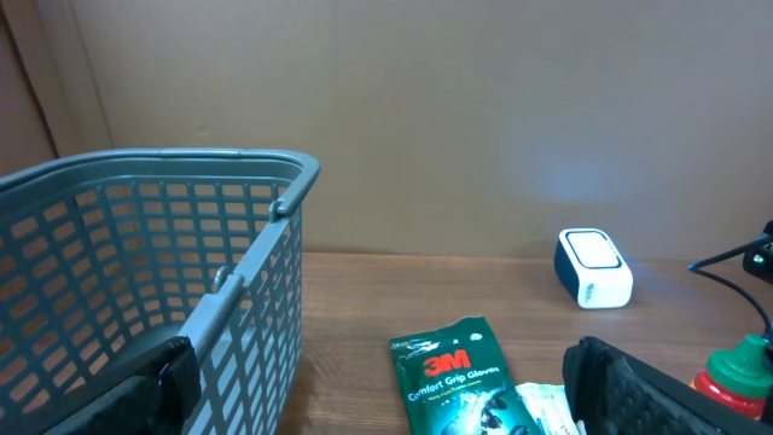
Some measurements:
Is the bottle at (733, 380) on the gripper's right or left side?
Right.
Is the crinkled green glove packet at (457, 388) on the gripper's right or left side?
Right.
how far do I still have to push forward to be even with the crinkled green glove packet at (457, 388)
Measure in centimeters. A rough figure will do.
~25 cm.
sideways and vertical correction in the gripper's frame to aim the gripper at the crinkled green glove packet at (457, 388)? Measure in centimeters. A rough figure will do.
8 cm right, 30 cm down.
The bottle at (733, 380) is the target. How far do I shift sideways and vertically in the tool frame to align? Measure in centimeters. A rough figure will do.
28 cm right, 19 cm down.
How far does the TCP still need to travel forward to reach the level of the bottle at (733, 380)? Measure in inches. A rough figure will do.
~6 in.
